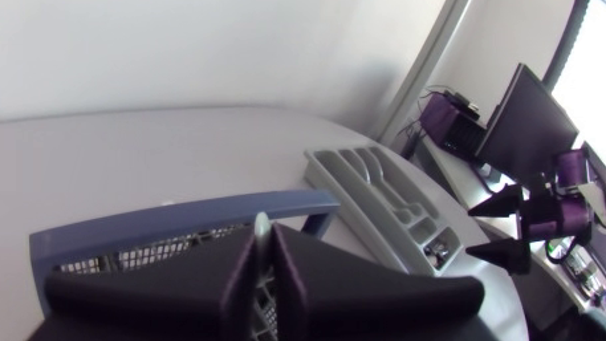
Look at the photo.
The spot at <312, 259> and the spot at <88, 292>: which is further from the camera?
A) the spot at <312, 259> B) the spot at <88, 292>
A)
Is the spot at <151, 49> nearer to the camera than the spot at <77, 201>, or the other way round?
A) the spot at <151, 49> B) the spot at <77, 201>
B)
What's the depth of the spot at <337, 55> in this frame?
A) 921 mm B) 1454 mm
A)
What's the distance to the spot at <170, 35> from the camera position?
A) 869 mm B) 509 mm
B)
What's the range from the camera to the spot at <134, 230>?
A) 436 mm B) 122 mm C) 65 mm D) 231 mm
B)
What's the as-the-crow-flies distance from the spot at <77, 201> to the spot at <134, 230>?
A) 825 mm B) 504 mm C) 309 mm
C)
